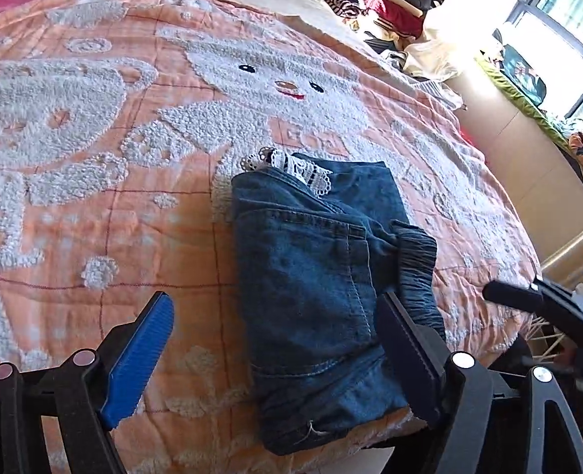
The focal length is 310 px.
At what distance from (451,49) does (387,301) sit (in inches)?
79.73

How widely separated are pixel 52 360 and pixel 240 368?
117 mm

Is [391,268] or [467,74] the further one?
[467,74]

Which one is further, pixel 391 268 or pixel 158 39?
pixel 158 39

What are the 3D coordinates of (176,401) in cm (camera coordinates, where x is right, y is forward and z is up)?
(-6.5, 15.4, -9.8)

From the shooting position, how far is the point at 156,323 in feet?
0.31

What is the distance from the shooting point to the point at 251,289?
17.2 centimetres

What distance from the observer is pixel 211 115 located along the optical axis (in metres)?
0.29

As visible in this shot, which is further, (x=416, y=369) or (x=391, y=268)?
(x=391, y=268)

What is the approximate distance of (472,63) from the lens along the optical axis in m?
1.52

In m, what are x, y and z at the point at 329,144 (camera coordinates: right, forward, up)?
(0.046, 0.355, 0.109)

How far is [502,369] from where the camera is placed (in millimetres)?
290

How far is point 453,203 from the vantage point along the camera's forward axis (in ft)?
1.36

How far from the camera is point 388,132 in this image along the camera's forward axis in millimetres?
465

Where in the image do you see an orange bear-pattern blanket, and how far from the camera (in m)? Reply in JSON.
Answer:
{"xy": [81, 220], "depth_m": 0.175}

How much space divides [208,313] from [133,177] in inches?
4.77

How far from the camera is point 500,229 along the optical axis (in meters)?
0.47

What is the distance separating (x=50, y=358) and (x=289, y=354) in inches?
5.49
